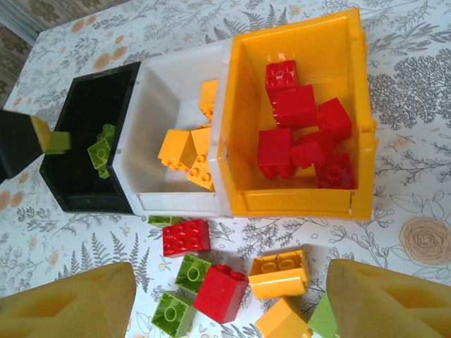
2 centimetres of clearance, enough for the orange lego at pixel (279,274)?
[A] No
[B] Yes
=> A
How far from the lime green brick at pixel (173,317) is the orange lego at pixel (279,274)?
[A] 8.0 centimetres
[B] 11.9 centimetres
[C] 5.4 centimetres
=> B
Depth-wise, the orange lego at pixel (279,274) or the lime green brick at pixel (173,317): which comes first?
[A] the orange lego
[B] the lime green brick
=> A
